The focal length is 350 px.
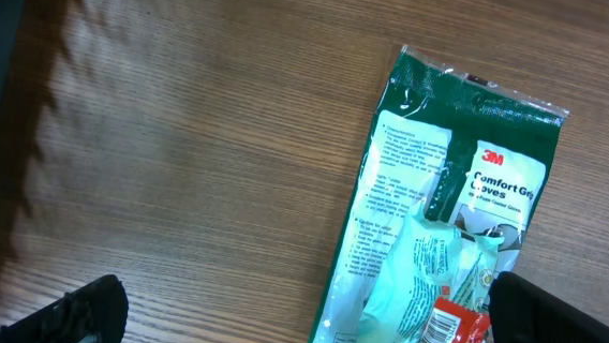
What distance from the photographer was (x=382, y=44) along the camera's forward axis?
249 mm

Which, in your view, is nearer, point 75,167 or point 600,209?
point 75,167

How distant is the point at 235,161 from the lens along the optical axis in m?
0.25

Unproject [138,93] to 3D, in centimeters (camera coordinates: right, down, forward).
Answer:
(-11.5, -5.4, 24.2)

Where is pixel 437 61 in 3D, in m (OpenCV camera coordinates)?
(0.097, -0.080, 0.252)

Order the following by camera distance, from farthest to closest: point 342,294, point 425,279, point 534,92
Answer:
point 534,92
point 342,294
point 425,279

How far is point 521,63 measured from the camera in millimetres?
256

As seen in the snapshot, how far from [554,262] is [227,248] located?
247mm

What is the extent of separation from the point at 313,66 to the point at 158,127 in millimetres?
117

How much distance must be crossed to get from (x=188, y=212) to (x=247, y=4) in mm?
152

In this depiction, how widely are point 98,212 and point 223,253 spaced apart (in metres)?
0.09

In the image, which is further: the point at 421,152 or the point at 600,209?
the point at 600,209

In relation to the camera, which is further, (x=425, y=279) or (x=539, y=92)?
(x=539, y=92)

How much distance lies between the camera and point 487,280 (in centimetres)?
21.8

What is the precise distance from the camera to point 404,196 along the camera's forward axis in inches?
9.34

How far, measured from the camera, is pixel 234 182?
0.810ft

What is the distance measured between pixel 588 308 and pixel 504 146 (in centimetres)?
14.8

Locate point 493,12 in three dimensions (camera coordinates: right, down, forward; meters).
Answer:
(0.140, -0.118, 0.253)

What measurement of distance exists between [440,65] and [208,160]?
7.08 inches

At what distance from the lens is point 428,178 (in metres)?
0.24

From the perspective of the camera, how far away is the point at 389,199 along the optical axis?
23.7 cm

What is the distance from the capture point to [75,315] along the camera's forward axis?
74 mm

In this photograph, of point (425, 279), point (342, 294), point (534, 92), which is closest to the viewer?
point (425, 279)
